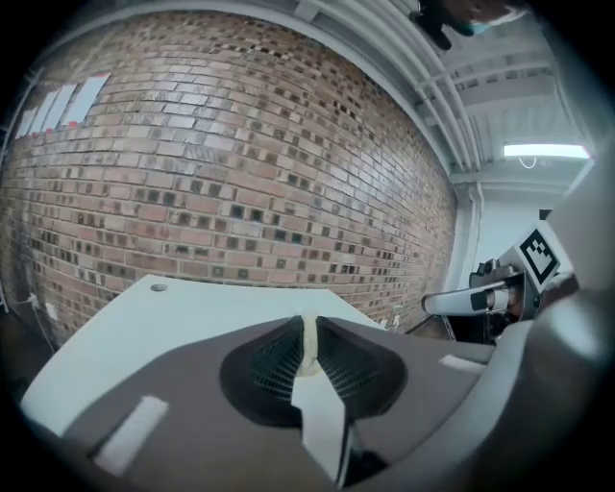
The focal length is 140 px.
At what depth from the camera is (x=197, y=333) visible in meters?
0.248

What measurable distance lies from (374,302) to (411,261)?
0.589 meters

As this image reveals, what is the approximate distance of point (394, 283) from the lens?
3.541 feet

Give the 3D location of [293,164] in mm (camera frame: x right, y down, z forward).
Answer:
(-60, -352, 577)

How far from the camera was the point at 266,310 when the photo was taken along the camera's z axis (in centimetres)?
42.7

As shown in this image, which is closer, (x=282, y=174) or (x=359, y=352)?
(x=359, y=352)

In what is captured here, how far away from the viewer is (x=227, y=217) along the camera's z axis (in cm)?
49.8

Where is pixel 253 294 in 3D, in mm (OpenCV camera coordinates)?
(-202, 181, 506)

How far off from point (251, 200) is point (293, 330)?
1.761ft

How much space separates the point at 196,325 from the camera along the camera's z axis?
0.892 ft

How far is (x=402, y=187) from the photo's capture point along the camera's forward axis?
96.8 centimetres

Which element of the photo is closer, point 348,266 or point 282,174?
point 282,174

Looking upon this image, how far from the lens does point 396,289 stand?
3.649 ft

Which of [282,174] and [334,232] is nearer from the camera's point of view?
[282,174]

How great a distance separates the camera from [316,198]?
652 millimetres

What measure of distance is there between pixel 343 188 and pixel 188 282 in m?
0.808

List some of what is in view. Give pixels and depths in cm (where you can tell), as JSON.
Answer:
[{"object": "tissue", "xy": [307, 344], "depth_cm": 10.2}, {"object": "strip light", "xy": [544, 150]}, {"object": "brick wall", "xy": [222, 164], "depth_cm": 45.6}]

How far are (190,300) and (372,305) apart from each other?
1.074 metres
